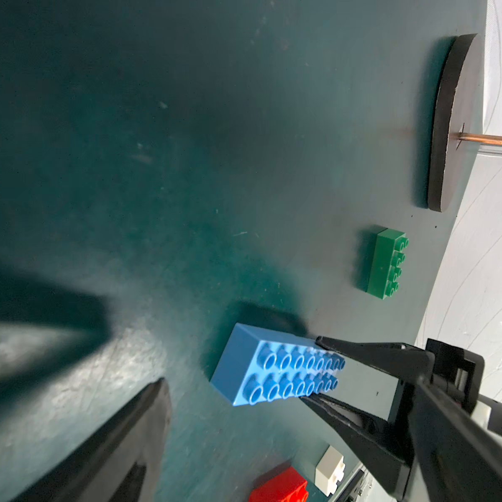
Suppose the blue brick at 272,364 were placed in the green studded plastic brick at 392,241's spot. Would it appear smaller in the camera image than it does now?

Yes.

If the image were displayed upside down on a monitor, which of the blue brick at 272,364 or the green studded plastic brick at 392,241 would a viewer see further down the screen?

The green studded plastic brick.

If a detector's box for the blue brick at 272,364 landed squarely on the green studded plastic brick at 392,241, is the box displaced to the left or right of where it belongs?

Right.

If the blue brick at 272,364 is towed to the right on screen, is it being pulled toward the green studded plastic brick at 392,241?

Yes.

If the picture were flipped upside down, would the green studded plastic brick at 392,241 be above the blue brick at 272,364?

No.

